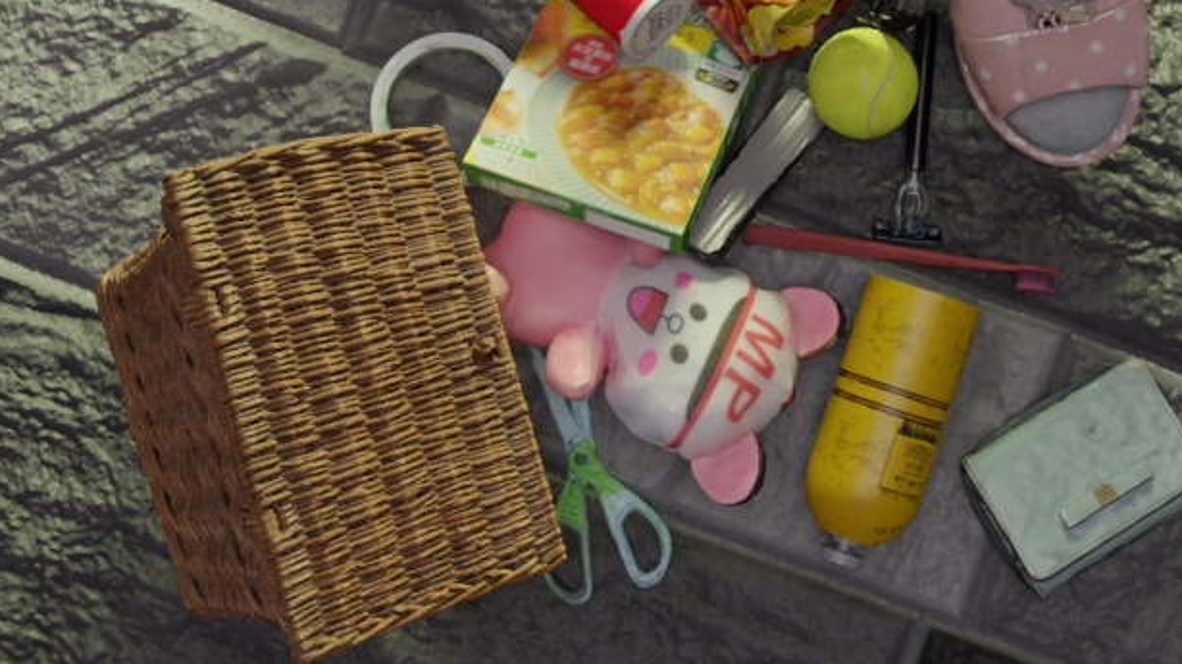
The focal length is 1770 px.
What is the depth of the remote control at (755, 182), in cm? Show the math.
Opposite edges: (811, 101), (694, 252)
Real size across the view ≈ 11.2 cm
Size in pixels = √((811 - 694)² + (252 - 101)²) = 191 px
Distance = focal length × real size / size in pixels = 1770 × 11.2 / 191 = 103.8 cm
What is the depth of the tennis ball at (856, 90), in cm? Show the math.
Opposite edges: (862, 26), (862, 140)
Real size across the view ≈ 6.7 cm
Size in pixels = 140 - 26 = 114 px
Distance = focal length × real size / size in pixels = 1770 × 6.7 / 114 = 104.0 cm
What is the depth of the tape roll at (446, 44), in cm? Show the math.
Opposite edges: (369, 126), (512, 61)
Real size across the view ≈ 9.5 cm
Size in pixels = √((512 - 369)² + (126 - 61)²) = 157 px
Distance = focal length × real size / size in pixels = 1770 × 9.5 / 157 = 107.1 cm
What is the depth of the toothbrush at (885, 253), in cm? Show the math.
Opposite edges: (742, 235), (1056, 283)
Real size across the view ≈ 19.0 cm
Size in pixels = √((1056 - 742)² + (283 - 235)²) = 318 px
Distance = focal length × real size / size in pixels = 1770 × 19.0 / 318 = 105.8 cm
